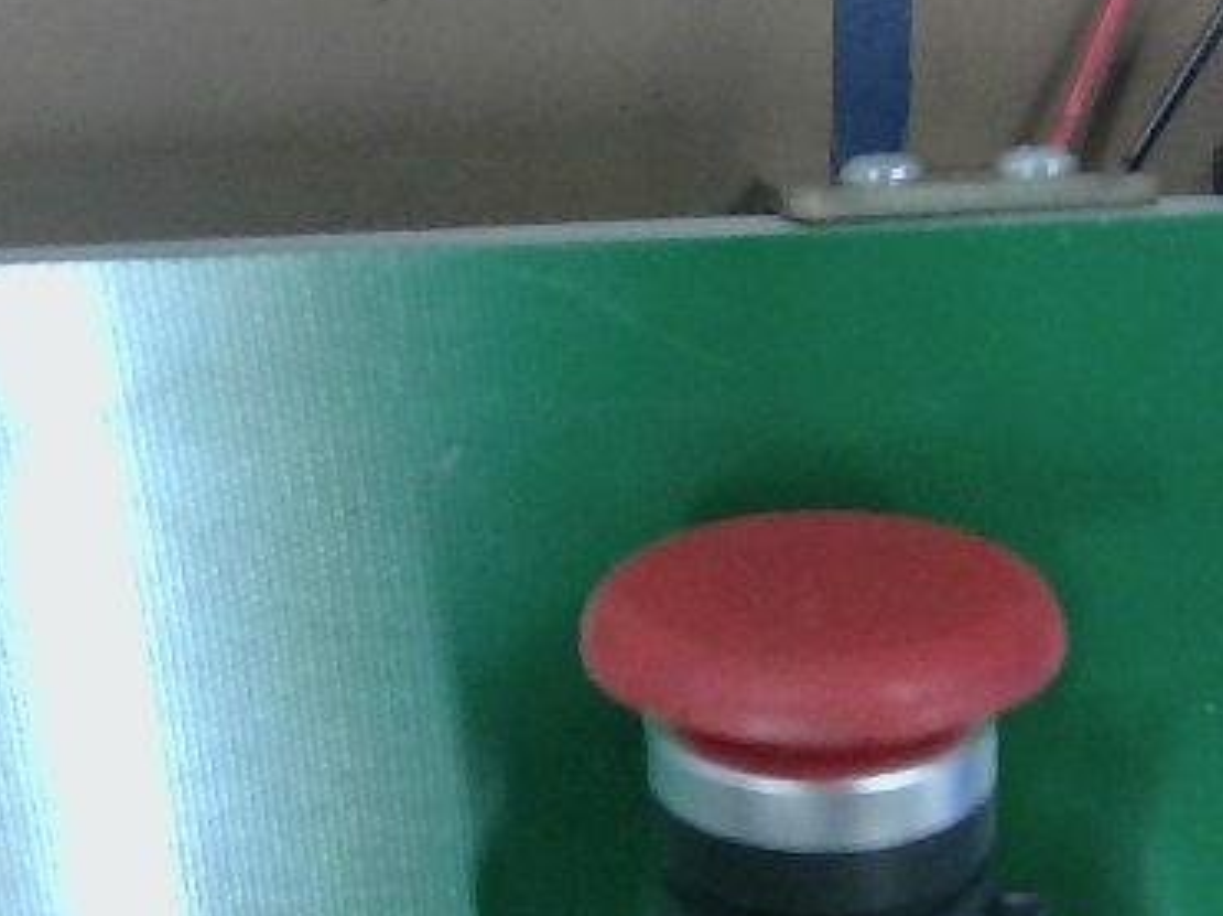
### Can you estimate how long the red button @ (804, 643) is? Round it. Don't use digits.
four centimetres

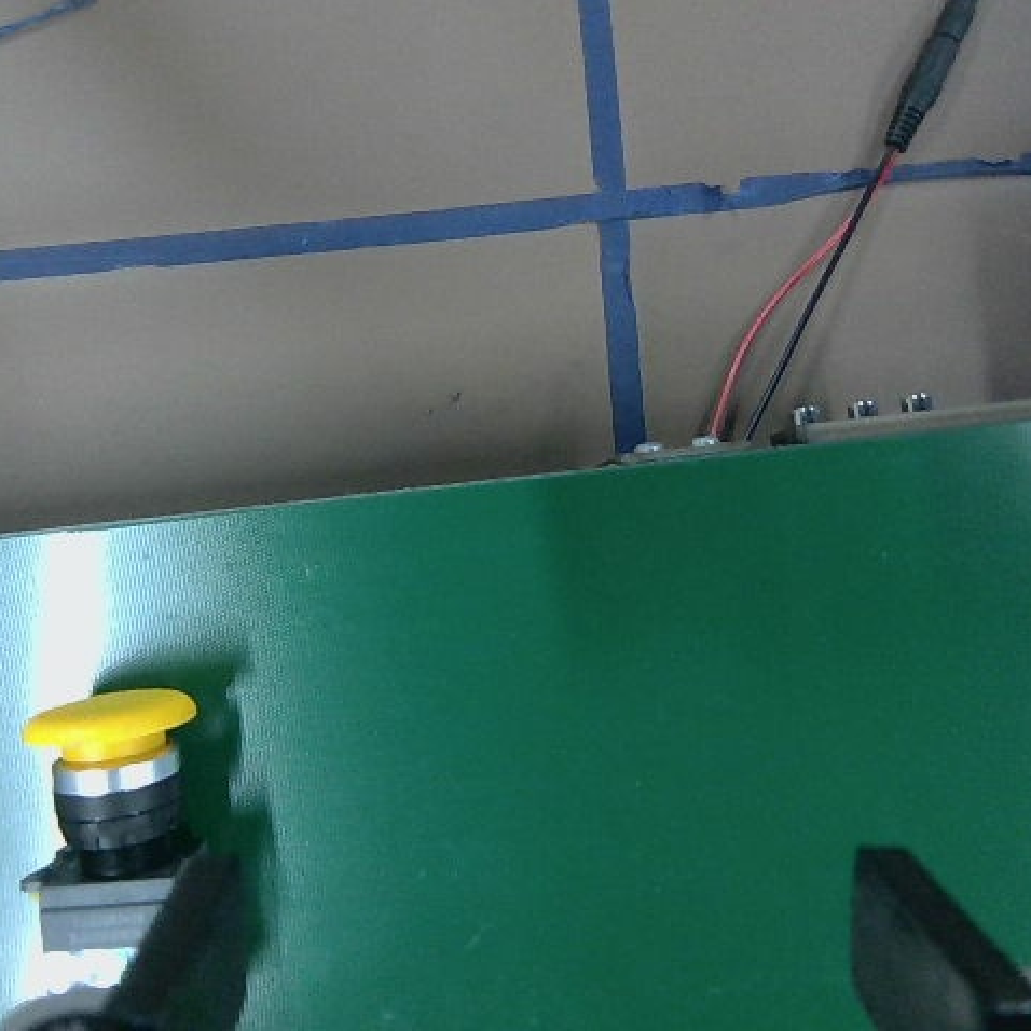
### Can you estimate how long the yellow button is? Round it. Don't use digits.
four centimetres

